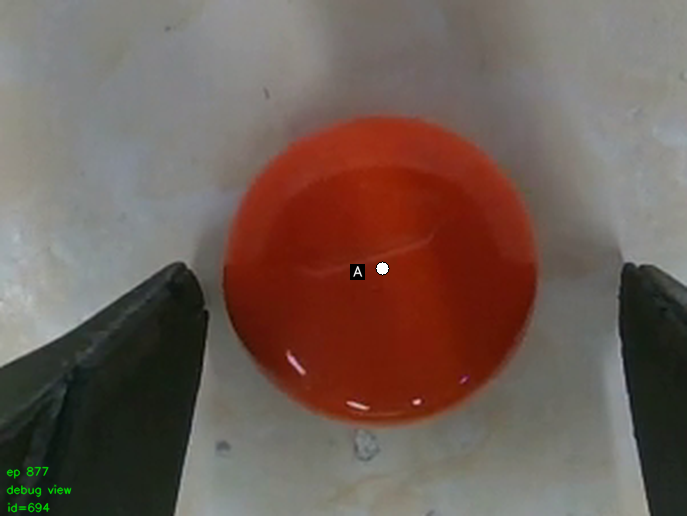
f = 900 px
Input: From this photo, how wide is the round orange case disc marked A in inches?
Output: Roughly 2.0 in.
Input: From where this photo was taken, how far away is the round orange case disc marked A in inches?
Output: Roughly 5.5 in.
